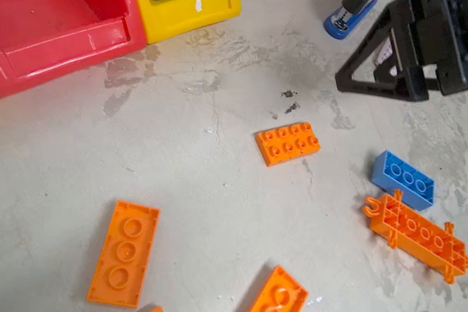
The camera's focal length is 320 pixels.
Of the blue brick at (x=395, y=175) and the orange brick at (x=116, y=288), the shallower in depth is the orange brick.
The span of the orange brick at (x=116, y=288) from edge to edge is 3.2cm.
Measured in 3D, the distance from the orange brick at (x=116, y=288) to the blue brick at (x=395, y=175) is 27.6cm.
